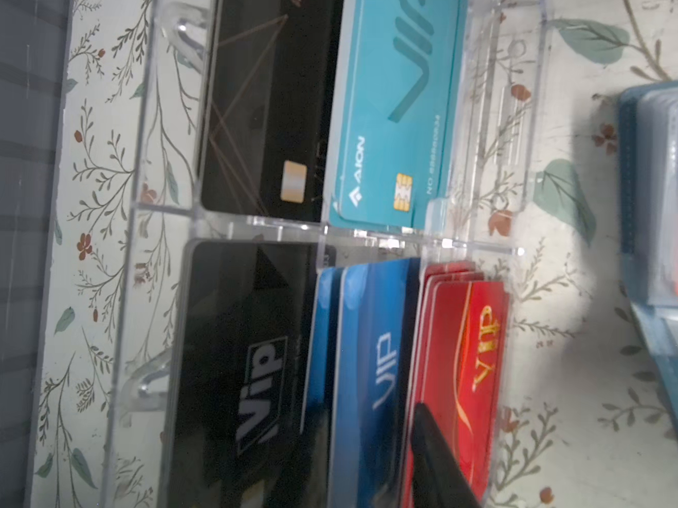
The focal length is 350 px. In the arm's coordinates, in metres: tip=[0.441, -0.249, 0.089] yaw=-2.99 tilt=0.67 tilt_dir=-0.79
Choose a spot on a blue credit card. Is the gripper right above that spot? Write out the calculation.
Blue credit card: at (403, 30)
Spot straight below the gripper: (370, 419)
Gap right in the image: about 0.009 m
Gap up in the image: about 0.107 m
Image right, in the arm's axes = (cos(yaw), sin(yaw)) = (cos(-2.99), sin(-2.99)) = (-0.989, -0.151)
Image up, in the arm's axes = (-sin(yaw), cos(yaw)) = (0.151, -0.989)
Move = gap right * image right + gap up * image up = 0.009 * (-0.989, -0.151) + 0.107 * (0.151, -0.989) = (0.007, -0.107) m
Goal = tip + move = (0.441, -0.249) + (0.007, -0.107) = (0.448, -0.356) m
Distance to move = sqrt(0.007^2 + (-0.107)^2) = 0.107 m
Lined up (within 0.02 m)? 0.107 >= 0.02, so no
